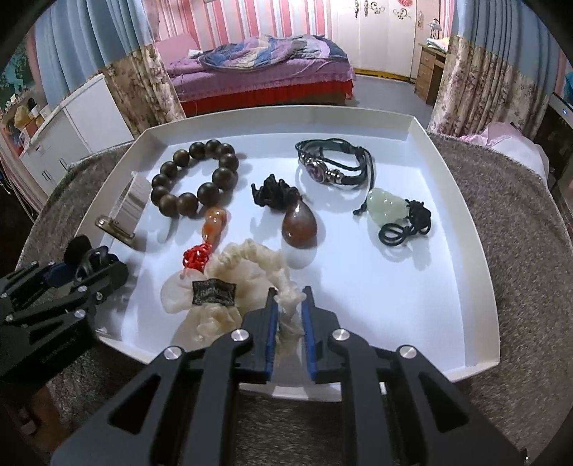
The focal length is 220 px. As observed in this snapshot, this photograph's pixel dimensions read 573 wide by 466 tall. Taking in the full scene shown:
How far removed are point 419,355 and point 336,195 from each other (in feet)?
0.449

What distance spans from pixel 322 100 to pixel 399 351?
2.095 meters

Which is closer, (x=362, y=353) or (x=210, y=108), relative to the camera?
(x=362, y=353)

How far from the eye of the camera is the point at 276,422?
92 mm

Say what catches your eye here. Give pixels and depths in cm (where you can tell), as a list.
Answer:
- white tray (476, 323)
- cream fabric scrunchie (229, 287): 10.9 cm

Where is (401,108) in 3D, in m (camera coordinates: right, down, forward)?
(1.176, -1.302, 1.779)

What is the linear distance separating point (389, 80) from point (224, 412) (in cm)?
350.9

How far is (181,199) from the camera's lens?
163 mm

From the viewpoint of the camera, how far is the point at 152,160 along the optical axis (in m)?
0.231

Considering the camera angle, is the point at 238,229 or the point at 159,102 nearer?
the point at 238,229

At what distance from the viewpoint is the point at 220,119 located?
0.217 m

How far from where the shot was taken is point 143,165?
224mm

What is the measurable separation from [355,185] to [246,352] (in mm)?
155

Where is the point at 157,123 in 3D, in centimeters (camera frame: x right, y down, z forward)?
(-89.3, -76.5, 118.3)

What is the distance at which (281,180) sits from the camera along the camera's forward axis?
16.3 centimetres

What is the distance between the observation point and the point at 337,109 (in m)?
0.198

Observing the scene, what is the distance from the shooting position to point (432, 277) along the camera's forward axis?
0.421 feet

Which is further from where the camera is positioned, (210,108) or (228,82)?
(210,108)
